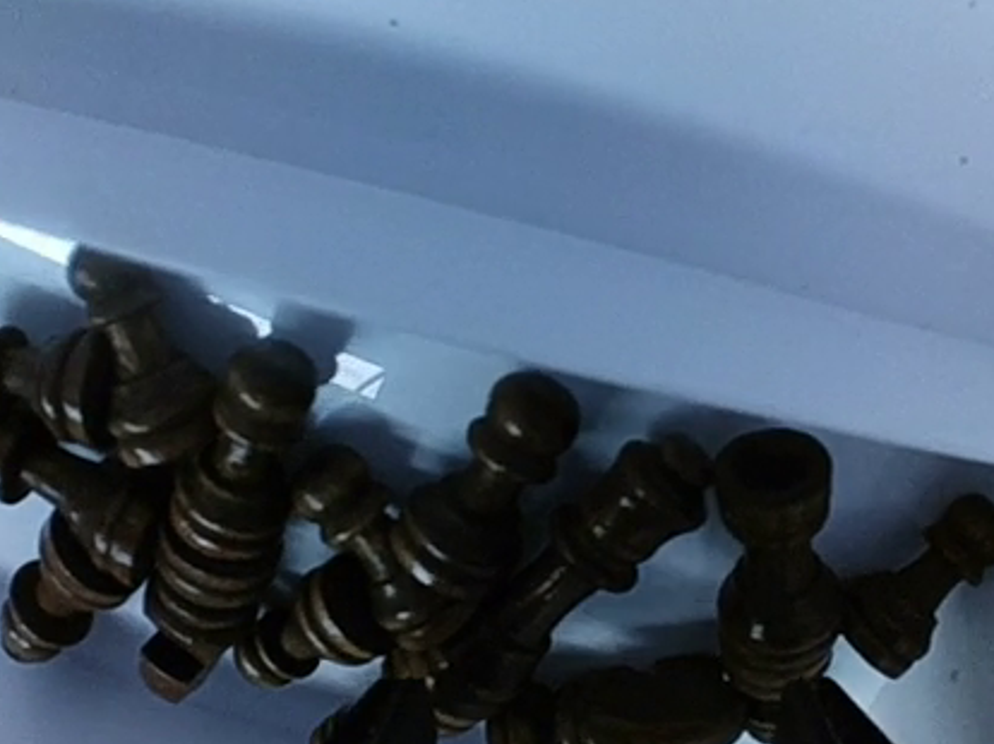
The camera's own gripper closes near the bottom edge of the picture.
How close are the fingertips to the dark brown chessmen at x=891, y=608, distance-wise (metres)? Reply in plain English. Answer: The gap between the jaw tips and the dark brown chessmen at x=891, y=608 is about 0.043 metres.
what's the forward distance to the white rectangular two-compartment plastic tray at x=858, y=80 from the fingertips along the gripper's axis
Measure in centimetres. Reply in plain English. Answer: Moving straight along its axis, the tool tip reaches the level of the white rectangular two-compartment plastic tray at x=858, y=80 after 2.6 centimetres.
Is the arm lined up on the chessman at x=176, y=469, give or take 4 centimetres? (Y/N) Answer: N
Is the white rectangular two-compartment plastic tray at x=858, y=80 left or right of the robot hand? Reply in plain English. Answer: To bring the tool in line with the white rectangular two-compartment plastic tray at x=858, y=80, nudge it right.
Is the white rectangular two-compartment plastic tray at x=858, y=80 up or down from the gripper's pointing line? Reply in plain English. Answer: To aim directly at the white rectangular two-compartment plastic tray at x=858, y=80, the end effector must shift, in its own frame, up.
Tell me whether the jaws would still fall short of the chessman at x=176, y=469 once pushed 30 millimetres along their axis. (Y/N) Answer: N
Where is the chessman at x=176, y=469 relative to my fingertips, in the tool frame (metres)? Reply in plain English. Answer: The TCP reaches the chessman at x=176, y=469 after a tool-frame translation of 0.055 metres left, 0.028 metres up and 0.014 metres forward.
